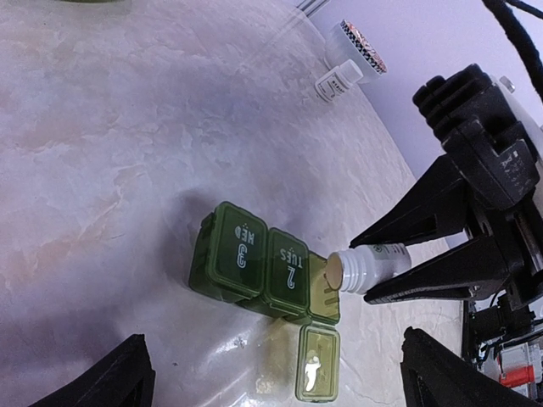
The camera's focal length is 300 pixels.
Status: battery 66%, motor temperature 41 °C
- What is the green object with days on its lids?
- It is a pill organizer.
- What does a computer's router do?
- A router passes data between networks, such as a home network and the internet.
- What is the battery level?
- The battery level is 66%.
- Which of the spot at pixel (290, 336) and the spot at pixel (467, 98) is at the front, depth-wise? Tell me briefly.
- The spot at pixel (467, 98) is the nearer one.
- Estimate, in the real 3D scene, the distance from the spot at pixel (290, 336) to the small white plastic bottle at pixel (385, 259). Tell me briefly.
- I'd say 6.9 centimeters.
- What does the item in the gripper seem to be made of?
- White plastic
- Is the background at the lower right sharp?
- No, the background at the lower right looks dark and rather blurry.
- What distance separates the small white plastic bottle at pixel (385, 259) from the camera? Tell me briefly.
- The depth is 15.5 centimeters.
